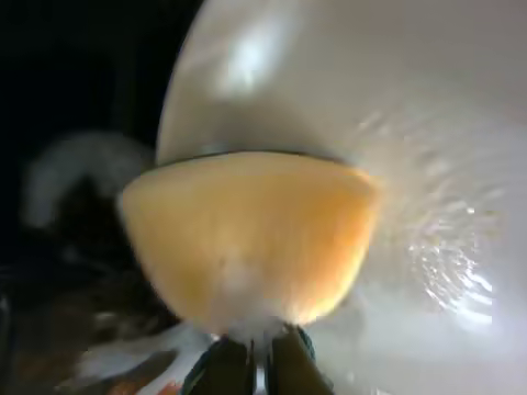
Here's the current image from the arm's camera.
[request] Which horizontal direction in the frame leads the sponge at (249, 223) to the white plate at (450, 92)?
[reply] right
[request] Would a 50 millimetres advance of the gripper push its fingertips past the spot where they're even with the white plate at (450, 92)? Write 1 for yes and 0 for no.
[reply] 1
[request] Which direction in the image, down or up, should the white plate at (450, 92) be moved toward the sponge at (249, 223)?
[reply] down
